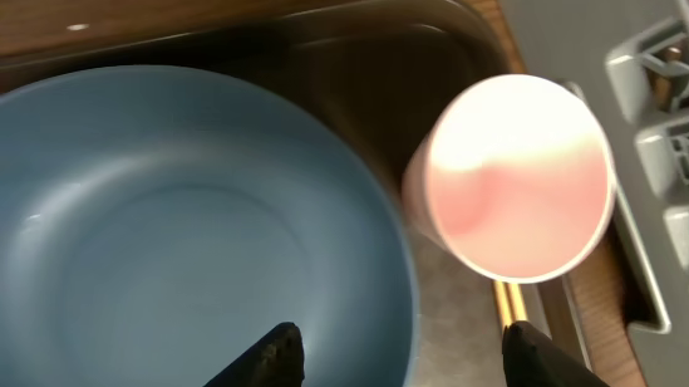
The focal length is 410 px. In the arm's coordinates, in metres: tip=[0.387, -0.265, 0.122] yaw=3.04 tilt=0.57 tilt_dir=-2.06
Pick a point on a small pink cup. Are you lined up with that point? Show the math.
Small pink cup: at (508, 187)
Going straight down, the gripper lands at: (349, 282)
Gap right in the image ≈ 0.079 m
Gap up in the image ≈ 0.048 m
Image right, in the arm's axes = (cos(yaw), sin(yaw)) = (cos(3.04), sin(3.04)) = (-0.995, 0.101)
Image up, in the arm's axes = (-sin(yaw), cos(yaw)) = (-0.101, -0.995)
Move = gap right × image right + gap up × image up = 0.079 × (-0.995, 0.101) + 0.048 × (-0.101, -0.995) = (-0.083, -0.040) m
New position = tip + move = (0.387, -0.265) + (-0.083, -0.040) = (0.304, -0.305) m
Length of the move = √((-0.083)² + (-0.040)²) = 0.092 m
Lined up (within 0.02 m)? 0.092 ≥ 0.02, so no
